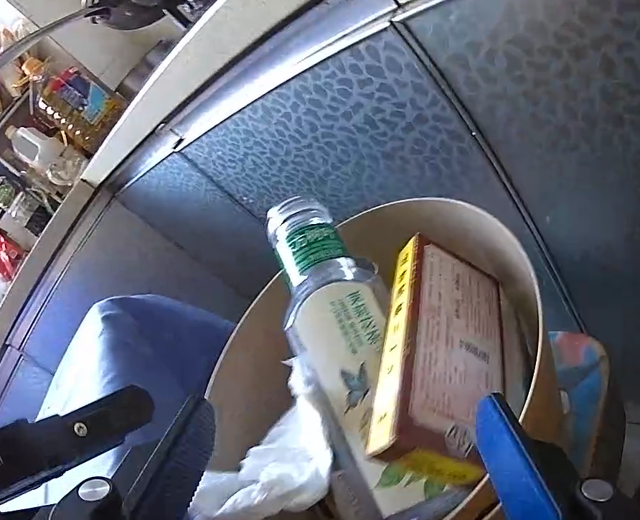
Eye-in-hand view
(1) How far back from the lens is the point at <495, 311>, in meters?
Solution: Around 0.217 meters
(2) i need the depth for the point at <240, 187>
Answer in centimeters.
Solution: Around 54.4 centimeters
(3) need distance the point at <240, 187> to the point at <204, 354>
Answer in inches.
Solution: Around 8.3 inches
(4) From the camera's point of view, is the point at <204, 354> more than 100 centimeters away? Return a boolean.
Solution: False
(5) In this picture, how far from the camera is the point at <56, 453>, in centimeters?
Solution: Around 12.3 centimeters
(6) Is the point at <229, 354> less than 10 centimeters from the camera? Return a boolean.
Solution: False
